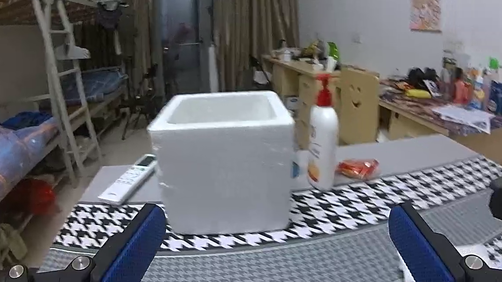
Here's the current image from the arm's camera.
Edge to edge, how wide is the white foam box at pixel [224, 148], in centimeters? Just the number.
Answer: 17
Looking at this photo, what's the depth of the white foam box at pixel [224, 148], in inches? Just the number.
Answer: 12
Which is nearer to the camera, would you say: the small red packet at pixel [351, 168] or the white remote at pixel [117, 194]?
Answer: white remote
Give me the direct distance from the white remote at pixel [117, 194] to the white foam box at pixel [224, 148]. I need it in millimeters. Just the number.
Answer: 250
